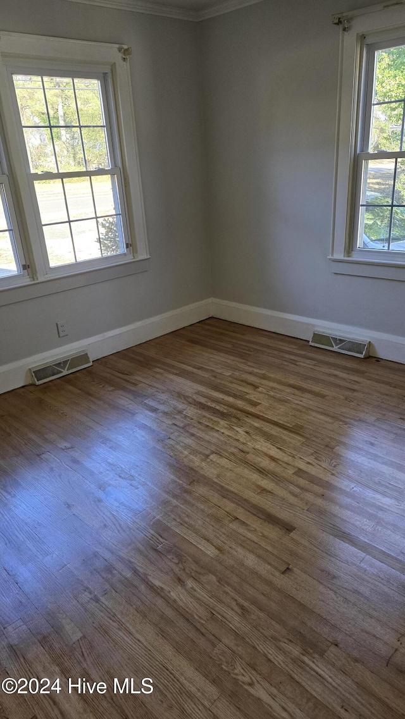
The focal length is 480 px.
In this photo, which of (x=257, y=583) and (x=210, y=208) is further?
(x=210, y=208)

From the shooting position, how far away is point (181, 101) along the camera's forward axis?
417 centimetres

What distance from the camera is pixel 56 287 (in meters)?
3.66

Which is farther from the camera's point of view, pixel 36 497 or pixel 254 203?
pixel 254 203

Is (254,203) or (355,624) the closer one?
(355,624)

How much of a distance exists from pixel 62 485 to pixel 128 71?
3164 mm

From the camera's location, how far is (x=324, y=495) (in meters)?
2.29

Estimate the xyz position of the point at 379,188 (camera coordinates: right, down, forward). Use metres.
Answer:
(1.28, -1.24, 3.44)

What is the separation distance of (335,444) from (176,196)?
2777 mm

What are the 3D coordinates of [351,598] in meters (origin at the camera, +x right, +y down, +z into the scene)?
(0.55, 0.88, 1.76)

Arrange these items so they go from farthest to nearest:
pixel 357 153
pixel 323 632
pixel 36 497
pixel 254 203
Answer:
1. pixel 254 203
2. pixel 357 153
3. pixel 36 497
4. pixel 323 632

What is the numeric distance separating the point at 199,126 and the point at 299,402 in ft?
9.23

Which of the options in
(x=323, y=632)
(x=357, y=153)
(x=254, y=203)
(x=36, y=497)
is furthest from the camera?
(x=254, y=203)

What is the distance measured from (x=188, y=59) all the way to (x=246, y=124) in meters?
0.78

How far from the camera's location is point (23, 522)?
2262 millimetres

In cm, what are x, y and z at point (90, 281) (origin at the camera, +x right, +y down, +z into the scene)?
(-91, -64, 386)

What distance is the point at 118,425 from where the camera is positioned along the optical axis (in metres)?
3.03

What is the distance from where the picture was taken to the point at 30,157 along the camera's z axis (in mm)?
3336

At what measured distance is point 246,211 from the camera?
432 cm

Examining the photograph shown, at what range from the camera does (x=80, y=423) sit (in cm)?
309

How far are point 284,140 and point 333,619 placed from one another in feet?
11.3

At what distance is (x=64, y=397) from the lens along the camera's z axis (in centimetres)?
343

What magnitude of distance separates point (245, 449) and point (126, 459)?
68 cm
